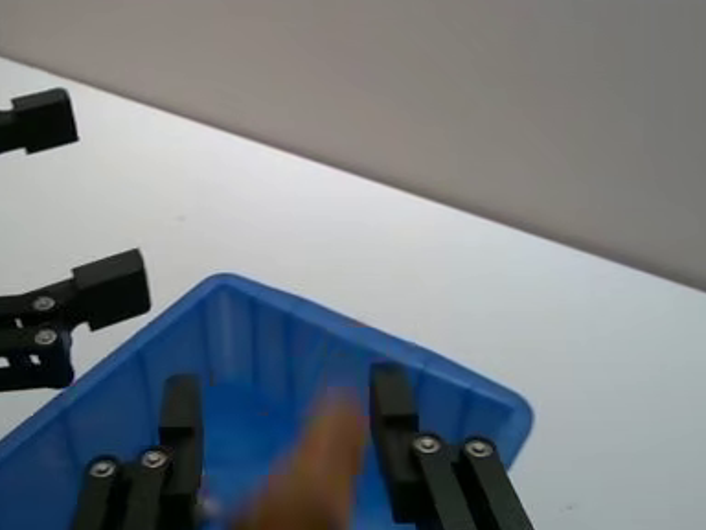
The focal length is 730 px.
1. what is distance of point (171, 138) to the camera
~662 millimeters
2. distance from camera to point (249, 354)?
~403 millimeters
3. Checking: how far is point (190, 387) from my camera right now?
~162 millimeters
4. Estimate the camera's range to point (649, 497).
~384 millimeters
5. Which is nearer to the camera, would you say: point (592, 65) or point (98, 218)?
Point (592, 65)
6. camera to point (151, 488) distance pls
~138 millimeters
